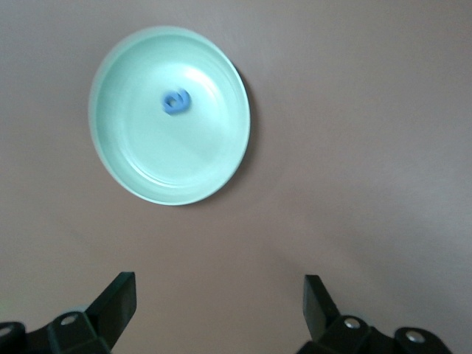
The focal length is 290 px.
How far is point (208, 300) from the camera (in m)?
0.391
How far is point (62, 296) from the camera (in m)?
0.447
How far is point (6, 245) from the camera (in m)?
0.454
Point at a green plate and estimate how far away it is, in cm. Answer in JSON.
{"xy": [172, 158], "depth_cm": 36.0}
